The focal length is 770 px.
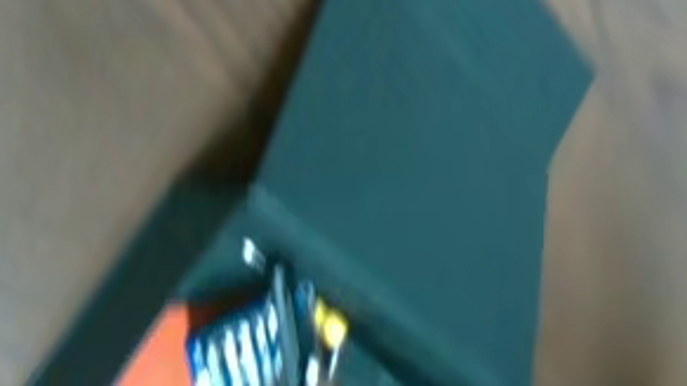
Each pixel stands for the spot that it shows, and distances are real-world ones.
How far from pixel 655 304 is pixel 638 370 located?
53mm

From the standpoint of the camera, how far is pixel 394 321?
338 mm

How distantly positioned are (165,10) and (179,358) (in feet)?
0.523

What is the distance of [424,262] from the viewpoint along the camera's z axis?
14.21 inches

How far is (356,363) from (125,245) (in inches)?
5.57

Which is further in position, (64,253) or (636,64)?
(636,64)

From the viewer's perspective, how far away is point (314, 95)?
33.8cm

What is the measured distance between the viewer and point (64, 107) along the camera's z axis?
33.7 centimetres

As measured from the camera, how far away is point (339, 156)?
13.31 inches

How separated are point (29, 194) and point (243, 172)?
99 mm

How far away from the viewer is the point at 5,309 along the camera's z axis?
12.95 inches

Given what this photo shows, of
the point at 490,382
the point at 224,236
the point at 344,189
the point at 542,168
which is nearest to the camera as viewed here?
the point at 224,236

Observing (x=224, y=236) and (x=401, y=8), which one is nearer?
(x=224, y=236)

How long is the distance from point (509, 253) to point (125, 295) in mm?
211

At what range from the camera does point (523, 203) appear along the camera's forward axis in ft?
1.488

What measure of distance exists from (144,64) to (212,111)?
38 millimetres

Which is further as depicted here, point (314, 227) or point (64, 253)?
point (64, 253)

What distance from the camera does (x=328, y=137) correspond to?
0.336 m

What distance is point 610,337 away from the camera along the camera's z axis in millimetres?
551

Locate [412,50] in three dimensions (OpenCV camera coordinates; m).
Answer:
(0.038, -0.076, 0.412)

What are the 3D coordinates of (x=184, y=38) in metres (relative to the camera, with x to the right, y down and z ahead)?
(-0.073, -0.071, 0.364)

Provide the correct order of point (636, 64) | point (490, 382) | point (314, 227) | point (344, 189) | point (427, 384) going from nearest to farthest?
point (314, 227) < point (344, 189) < point (490, 382) < point (427, 384) < point (636, 64)

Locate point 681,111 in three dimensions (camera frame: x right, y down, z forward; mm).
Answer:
(264, -63, 581)
